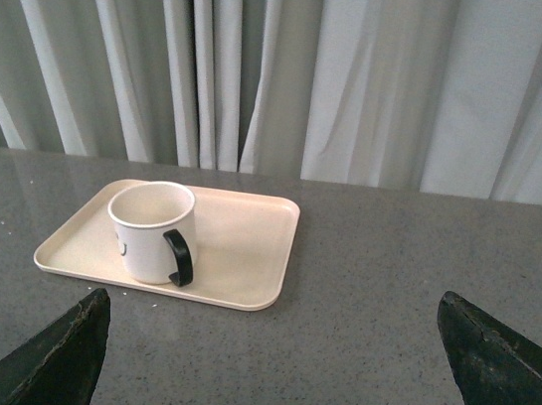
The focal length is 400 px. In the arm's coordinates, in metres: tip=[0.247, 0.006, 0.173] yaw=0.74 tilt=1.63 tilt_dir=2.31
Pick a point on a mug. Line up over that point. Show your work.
Mug: pixel (152, 213)
Going straight down, the gripper lands: below the picture
Error right in the picture ≈ -0.119 m
Error up in the picture ≈ 0.343 m
Picture right, in the arm's axes = (cos(yaw), sin(yaw)) = (cos(0.74), sin(0.74)) = (0.738, 0.674)
Picture up, in the arm's axes = (-sin(yaw), cos(yaw)) = (-0.674, 0.738)
Move = error right * picture right + error up * picture up = -0.119 * (0.738, 0.674) + 0.343 * (-0.674, 0.738) = (-0.319, 0.173) m
New position = tip + move = (0.247, 0.006) + (-0.319, 0.173) = (-0.072, 0.179) m
Length of the move = sqrt((-0.319)^2 + 0.173^2) = 0.363 m
Lined up to begin with (within 0.02 m)? 0.363 >= 0.02, so no
